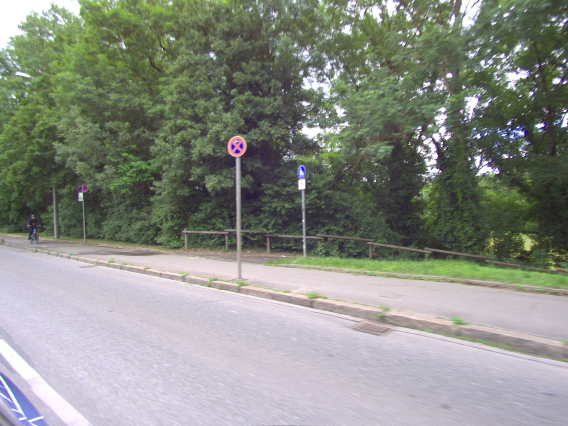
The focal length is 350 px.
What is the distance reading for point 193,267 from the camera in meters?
10.6

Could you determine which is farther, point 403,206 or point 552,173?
point 403,206

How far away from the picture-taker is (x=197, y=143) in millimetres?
12707

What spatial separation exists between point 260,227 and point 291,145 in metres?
3.37

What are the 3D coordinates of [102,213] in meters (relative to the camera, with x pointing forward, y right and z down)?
(21.56, -10.98, 0.06)

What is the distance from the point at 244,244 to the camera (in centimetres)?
1421

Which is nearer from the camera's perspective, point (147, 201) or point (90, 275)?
point (90, 275)

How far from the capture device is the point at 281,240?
14294 mm

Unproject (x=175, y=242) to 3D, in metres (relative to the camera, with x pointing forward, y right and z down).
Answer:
(14.65, -4.49, 1.18)

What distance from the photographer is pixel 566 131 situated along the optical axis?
19126 mm

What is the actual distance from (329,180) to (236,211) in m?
3.98

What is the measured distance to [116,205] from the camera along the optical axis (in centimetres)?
1755

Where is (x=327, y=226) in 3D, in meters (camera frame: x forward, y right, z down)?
(14.57, 1.80, 0.54)

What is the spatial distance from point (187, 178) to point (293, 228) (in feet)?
15.2

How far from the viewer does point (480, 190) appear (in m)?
13.2

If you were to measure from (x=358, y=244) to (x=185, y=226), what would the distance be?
7.18 meters

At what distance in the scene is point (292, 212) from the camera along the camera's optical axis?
1408cm

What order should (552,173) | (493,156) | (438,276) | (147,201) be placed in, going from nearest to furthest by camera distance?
(438,276) → (552,173) → (147,201) → (493,156)

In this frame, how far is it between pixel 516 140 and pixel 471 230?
11.4 meters

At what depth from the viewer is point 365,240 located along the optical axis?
13.9 meters

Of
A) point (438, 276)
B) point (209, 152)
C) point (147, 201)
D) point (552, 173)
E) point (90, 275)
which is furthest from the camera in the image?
point (147, 201)

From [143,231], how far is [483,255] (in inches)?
553

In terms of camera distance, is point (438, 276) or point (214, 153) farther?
point (214, 153)
